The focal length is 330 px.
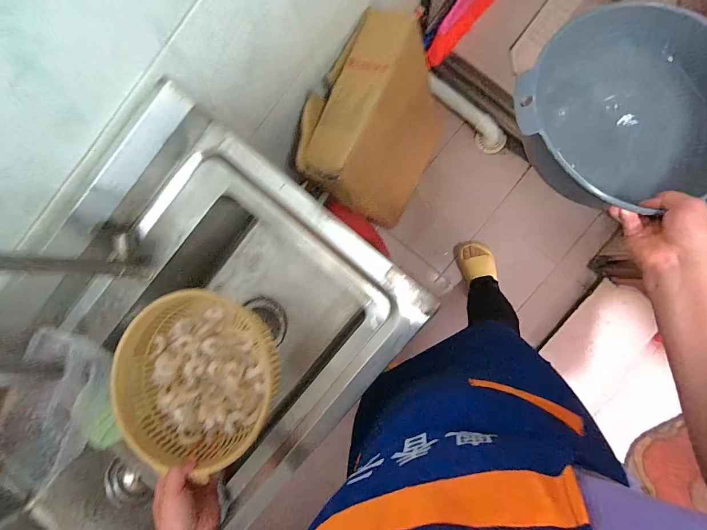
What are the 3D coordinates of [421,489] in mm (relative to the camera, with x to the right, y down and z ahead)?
(50, 165, 242)

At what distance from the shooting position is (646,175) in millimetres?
431

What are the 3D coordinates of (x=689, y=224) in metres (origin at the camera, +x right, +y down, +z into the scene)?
(0.347, -0.042, 0.340)

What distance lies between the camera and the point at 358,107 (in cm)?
76.0

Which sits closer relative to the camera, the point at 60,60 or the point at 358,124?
the point at 60,60

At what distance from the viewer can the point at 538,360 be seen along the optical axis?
609mm

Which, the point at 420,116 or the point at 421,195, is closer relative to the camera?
the point at 420,116

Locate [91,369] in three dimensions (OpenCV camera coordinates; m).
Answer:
(-0.460, 0.184, 0.578)

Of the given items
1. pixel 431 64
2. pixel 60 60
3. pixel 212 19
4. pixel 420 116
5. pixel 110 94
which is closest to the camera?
pixel 60 60

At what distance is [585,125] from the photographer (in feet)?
1.416

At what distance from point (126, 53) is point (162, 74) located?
0.047m

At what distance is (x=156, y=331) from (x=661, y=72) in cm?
78.9

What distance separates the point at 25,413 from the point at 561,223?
161.0 centimetres

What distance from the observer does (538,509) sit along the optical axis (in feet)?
0.666

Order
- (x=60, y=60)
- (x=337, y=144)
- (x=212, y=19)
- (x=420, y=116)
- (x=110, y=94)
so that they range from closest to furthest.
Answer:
(x=60, y=60)
(x=110, y=94)
(x=212, y=19)
(x=337, y=144)
(x=420, y=116)

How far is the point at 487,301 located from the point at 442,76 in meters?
0.894

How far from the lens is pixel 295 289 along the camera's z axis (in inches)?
29.15

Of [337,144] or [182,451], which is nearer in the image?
[182,451]

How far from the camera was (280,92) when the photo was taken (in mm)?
731

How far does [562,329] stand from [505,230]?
0.471 meters

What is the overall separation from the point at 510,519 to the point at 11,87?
589mm

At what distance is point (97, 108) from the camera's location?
1.380 feet

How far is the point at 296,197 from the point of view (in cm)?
52.8
